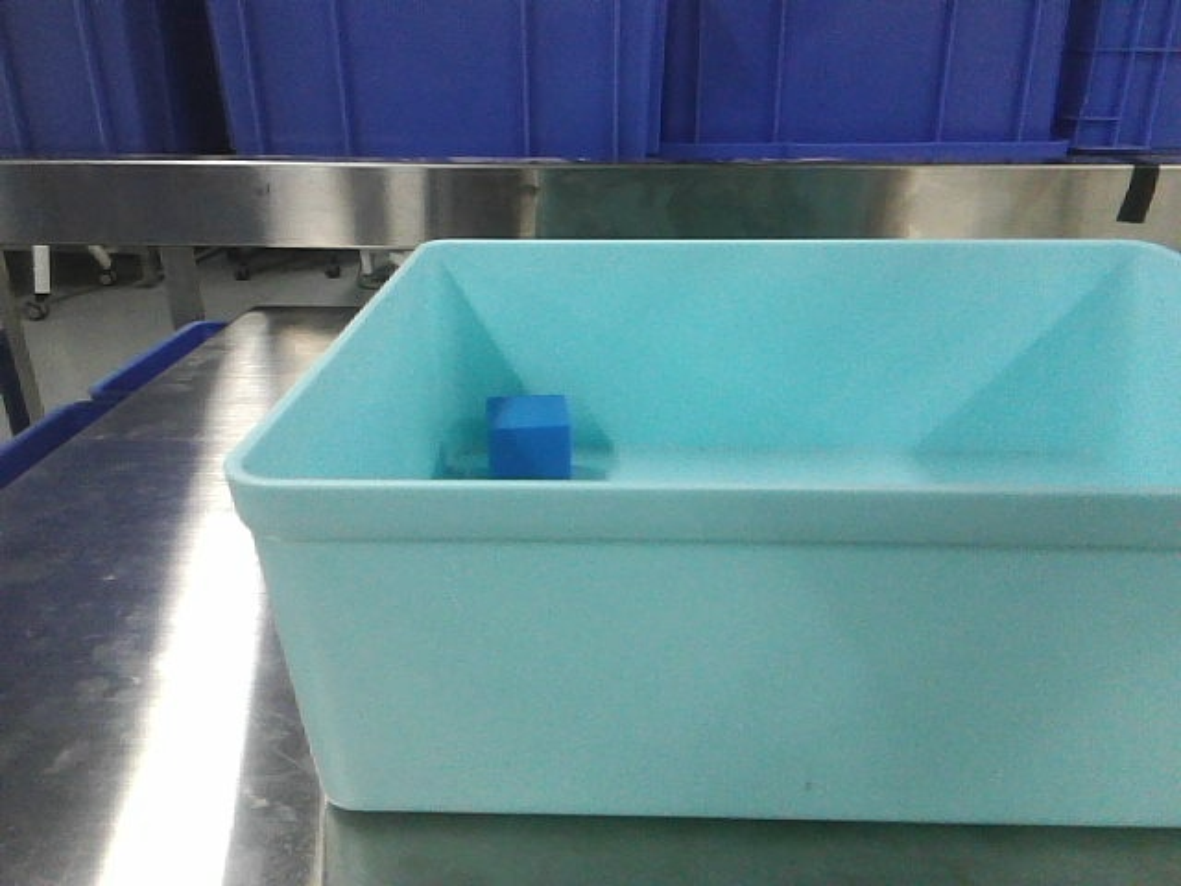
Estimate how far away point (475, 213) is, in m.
0.63
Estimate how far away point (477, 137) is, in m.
0.69
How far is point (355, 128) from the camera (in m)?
0.69
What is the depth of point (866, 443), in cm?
43.0
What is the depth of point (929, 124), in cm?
77.7
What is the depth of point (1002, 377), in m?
0.42
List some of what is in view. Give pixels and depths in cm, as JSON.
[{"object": "stainless steel shelf rack", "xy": [202, 205], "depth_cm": 64.6}, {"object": "blue foam cube", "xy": [530, 436], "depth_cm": 37.8}]
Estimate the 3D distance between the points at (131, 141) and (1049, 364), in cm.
64.6
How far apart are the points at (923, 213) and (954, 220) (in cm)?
2.4
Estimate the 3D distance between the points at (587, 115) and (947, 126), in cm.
32.1
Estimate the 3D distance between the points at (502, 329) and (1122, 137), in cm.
65.0
